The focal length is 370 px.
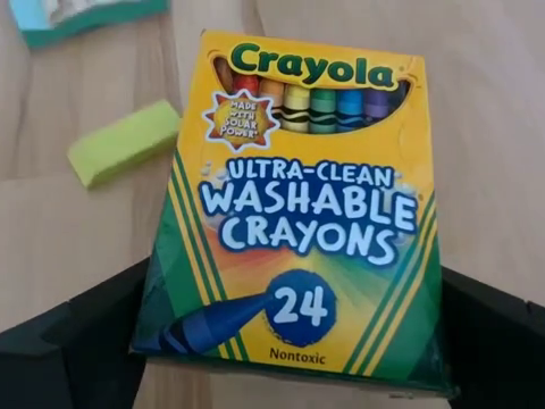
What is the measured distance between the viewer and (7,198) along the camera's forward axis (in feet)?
0.363

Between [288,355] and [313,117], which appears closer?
[288,355]

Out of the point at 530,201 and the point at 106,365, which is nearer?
the point at 106,365

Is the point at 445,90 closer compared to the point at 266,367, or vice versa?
the point at 266,367

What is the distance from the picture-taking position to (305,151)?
9.9 cm

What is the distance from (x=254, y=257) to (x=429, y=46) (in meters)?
0.129

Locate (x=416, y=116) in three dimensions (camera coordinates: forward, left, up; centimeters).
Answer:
(10.6, -4.0, 2.5)

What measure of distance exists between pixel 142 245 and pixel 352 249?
0.063 meters

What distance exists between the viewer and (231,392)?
0.329ft

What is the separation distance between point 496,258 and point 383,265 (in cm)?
5.9

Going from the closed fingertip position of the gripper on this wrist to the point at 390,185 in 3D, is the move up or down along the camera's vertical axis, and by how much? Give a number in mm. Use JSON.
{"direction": "up", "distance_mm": 24}

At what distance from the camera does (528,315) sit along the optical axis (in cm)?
7.2

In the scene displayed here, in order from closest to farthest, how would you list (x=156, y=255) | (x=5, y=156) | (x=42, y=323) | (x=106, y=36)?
(x=42, y=323)
(x=156, y=255)
(x=5, y=156)
(x=106, y=36)

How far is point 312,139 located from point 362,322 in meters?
0.048

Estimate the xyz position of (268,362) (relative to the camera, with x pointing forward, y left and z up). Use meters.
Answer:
(0.076, 0.001, -0.033)

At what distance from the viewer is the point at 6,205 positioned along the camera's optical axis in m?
0.110

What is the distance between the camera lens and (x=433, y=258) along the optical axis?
0.088 meters

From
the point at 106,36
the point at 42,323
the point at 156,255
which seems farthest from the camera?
the point at 106,36

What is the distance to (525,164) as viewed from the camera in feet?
0.457

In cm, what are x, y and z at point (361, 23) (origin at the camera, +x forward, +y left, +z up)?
(16.1, -3.8, 7.8)

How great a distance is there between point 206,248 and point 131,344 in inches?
1.04

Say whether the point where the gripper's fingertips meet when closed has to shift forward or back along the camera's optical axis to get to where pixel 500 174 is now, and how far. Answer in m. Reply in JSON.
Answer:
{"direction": "forward", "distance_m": 0.027}

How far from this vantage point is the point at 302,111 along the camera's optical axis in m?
0.104

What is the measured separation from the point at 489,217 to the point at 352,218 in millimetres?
66

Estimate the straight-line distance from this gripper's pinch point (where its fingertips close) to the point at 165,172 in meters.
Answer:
0.050

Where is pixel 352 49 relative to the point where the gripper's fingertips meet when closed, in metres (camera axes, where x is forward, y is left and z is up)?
(0.006, -0.022, 0.067)

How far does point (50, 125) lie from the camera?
0.125m
